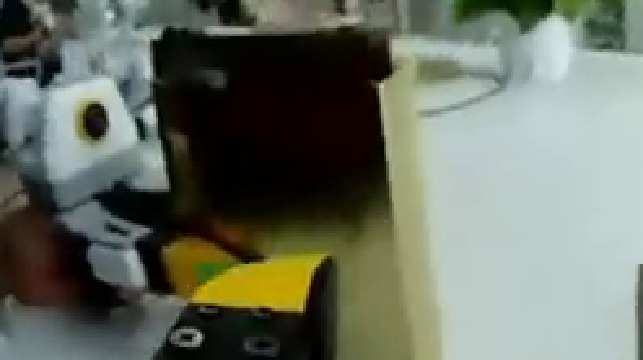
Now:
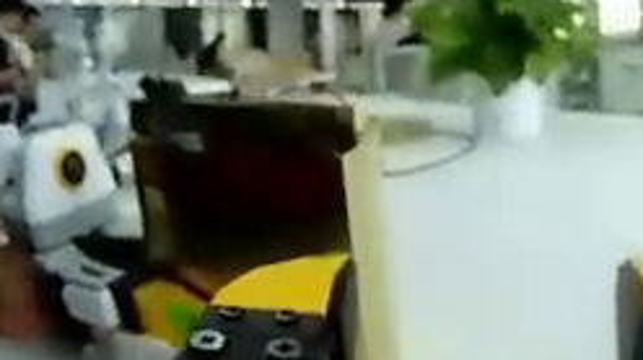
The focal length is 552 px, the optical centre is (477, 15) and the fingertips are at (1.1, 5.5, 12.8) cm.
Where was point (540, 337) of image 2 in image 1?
[576, 285]
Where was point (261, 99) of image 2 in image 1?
[287, 31]
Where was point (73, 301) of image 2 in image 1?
[98, 262]
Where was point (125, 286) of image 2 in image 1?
[152, 244]
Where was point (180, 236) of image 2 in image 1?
[206, 188]
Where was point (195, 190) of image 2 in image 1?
[219, 137]
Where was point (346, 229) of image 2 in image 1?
[383, 171]
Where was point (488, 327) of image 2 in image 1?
[524, 273]
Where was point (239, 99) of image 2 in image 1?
[267, 32]
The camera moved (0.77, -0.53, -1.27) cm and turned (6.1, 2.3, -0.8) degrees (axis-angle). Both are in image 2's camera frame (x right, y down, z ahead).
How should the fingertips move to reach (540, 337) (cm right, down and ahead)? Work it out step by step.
In image 1: (576, 285)
Lens distortion: too large to triangulate
Depth ≈ 31.5 cm
Right of the camera ≈ 4.1 cm
Down from the camera ≈ 21.1 cm
Offset = (right, down, depth) − fingertips = (4.1, 21.1, 31.5) − (1.1, 5.5, 12.8) = (3.0, 15.6, 18.7) cm
Would closing now pinch that exact spot? no
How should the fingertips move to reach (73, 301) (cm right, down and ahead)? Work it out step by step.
In image 1: (98, 262)
Lens distortion: too large to triangulate
Depth ≈ 20.1 cm
Right of the camera ≈ -21.3 cm
Down from the camera ≈ 15.1 cm
Offset = (right, down, depth) − fingertips = (-21.3, 15.1, 20.1) − (1.1, 5.5, 12.8) = (-22.4, 9.6, 7.3) cm
Would closing now pinch that exact spot? no
